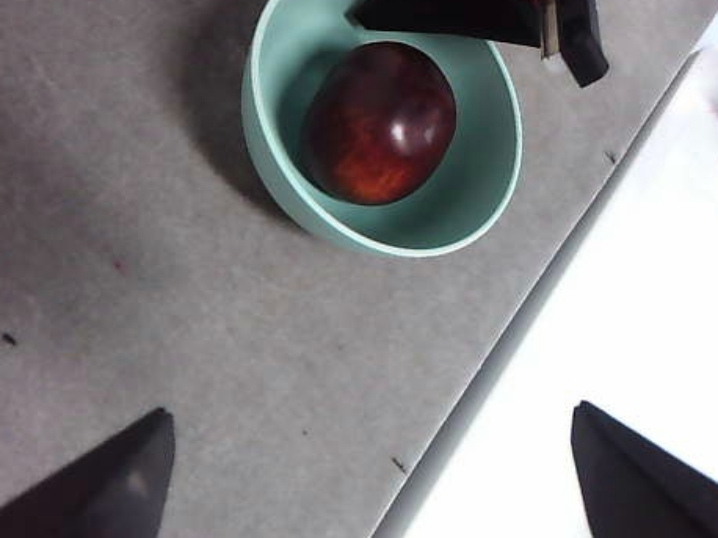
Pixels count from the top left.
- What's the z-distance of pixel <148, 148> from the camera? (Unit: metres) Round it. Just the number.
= 0.28
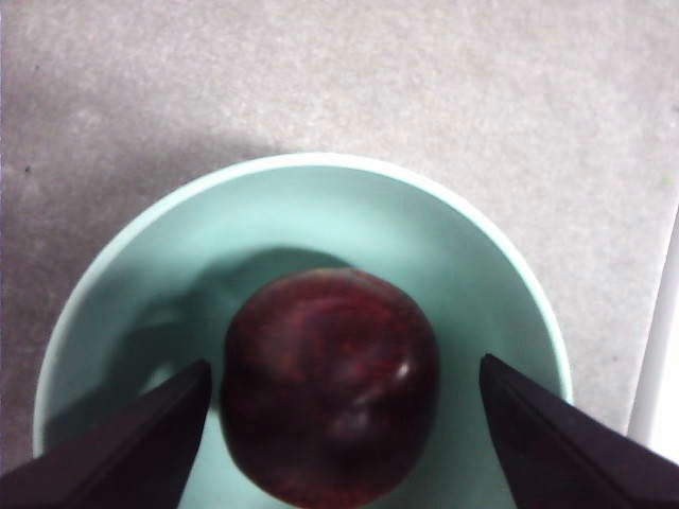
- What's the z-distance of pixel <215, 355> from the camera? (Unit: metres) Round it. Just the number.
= 0.16
